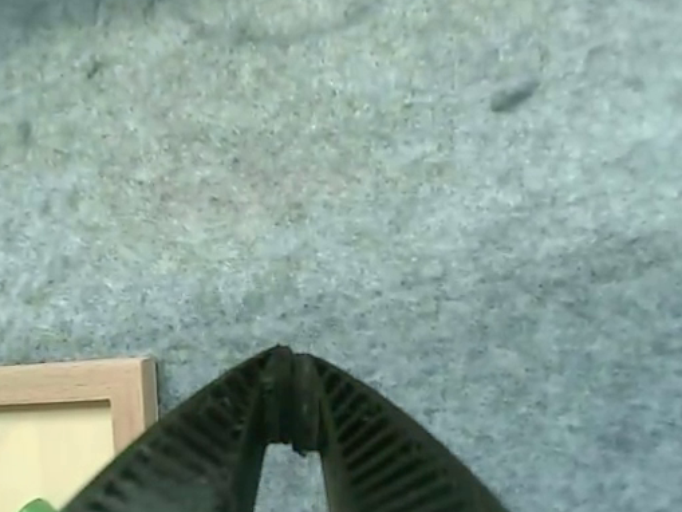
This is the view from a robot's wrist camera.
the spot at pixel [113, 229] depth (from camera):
18 cm.
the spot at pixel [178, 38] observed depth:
18 cm.
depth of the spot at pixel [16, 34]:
19 cm.
